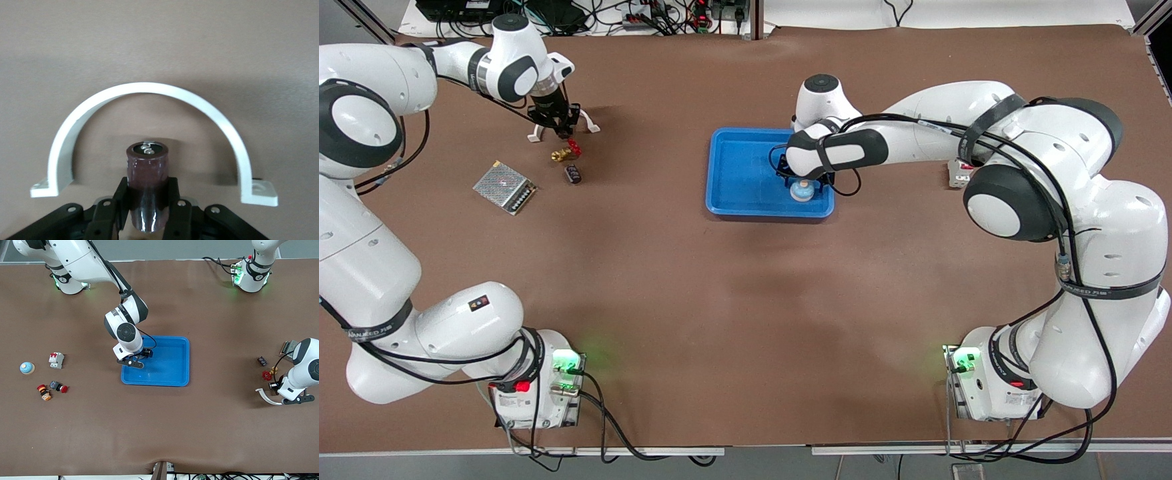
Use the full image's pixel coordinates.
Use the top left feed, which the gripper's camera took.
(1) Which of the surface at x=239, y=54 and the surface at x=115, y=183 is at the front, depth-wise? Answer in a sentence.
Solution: Weighing the surface at x=239, y=54 against the surface at x=115, y=183 for camera distance, the nearer is the surface at x=239, y=54.
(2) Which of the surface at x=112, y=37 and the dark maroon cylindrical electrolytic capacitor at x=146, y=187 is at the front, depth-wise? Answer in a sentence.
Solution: Weighing the surface at x=112, y=37 against the dark maroon cylindrical electrolytic capacitor at x=146, y=187 for camera distance, the nearer is the dark maroon cylindrical electrolytic capacitor at x=146, y=187.
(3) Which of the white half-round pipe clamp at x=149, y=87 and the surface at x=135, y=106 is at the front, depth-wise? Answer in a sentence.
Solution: Weighing the white half-round pipe clamp at x=149, y=87 against the surface at x=135, y=106 for camera distance, the nearer is the white half-round pipe clamp at x=149, y=87.
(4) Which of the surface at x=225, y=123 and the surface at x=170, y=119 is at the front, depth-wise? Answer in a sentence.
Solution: Weighing the surface at x=225, y=123 against the surface at x=170, y=119 for camera distance, the nearer is the surface at x=225, y=123.
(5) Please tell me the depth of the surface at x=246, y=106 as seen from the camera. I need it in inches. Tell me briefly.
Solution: The depth of the surface at x=246, y=106 is 6.0 in.
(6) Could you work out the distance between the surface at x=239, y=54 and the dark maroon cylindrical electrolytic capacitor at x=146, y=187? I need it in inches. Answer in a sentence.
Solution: The vector from the surface at x=239, y=54 to the dark maroon cylindrical electrolytic capacitor at x=146, y=187 has a length of 4.6 in.
